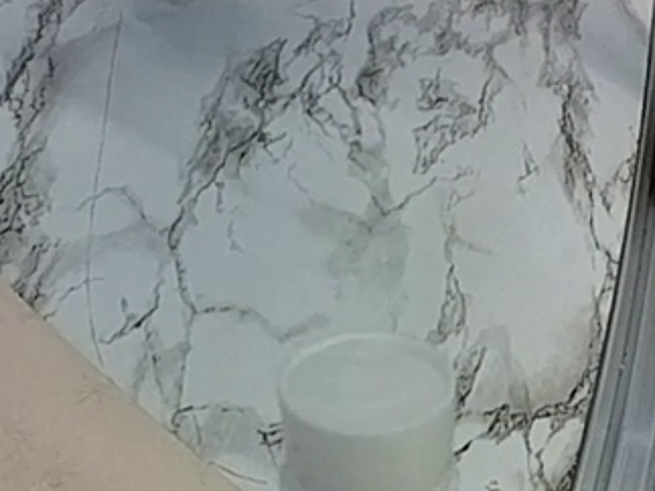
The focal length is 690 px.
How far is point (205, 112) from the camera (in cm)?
31.0
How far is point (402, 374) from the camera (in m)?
0.066
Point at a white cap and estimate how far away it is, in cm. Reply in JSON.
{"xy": [366, 398], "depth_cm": 6.4}
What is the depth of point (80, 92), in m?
0.293
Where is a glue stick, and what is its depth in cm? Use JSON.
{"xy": [370, 479], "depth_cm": 6.2}
